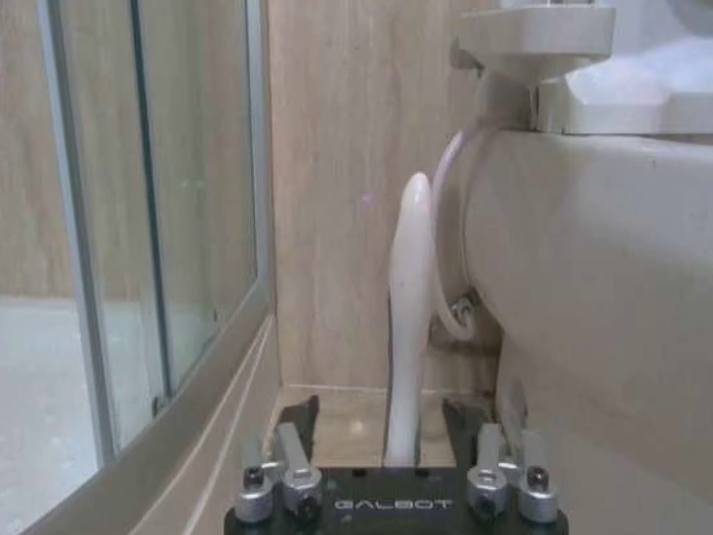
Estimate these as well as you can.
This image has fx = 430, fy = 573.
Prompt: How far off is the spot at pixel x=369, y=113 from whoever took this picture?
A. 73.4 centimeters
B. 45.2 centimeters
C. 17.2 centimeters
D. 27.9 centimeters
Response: A

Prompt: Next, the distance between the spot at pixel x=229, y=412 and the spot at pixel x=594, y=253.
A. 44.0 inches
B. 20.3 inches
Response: B

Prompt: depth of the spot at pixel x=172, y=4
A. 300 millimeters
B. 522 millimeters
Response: B

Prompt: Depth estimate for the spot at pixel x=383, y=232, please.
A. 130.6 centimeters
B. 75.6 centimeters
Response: B

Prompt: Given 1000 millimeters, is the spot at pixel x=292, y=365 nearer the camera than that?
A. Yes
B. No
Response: A

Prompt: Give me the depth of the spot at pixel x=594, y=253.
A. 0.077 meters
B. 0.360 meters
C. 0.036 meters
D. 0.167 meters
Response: B

